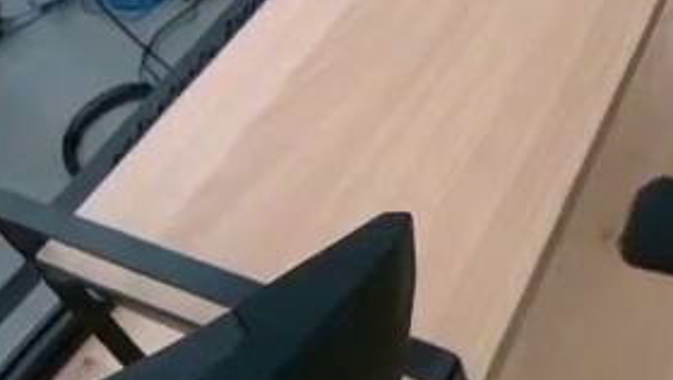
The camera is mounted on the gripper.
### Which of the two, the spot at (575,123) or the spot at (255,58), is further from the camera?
The spot at (255,58) is the farther one.

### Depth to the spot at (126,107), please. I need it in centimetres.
Looks like 187.5 centimetres.

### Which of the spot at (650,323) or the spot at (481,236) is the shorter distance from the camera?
The spot at (481,236), by the look of it.

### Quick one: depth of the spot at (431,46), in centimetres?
Approximately 34.7 centimetres.

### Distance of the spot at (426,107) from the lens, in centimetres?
About 32.4 centimetres from the camera.

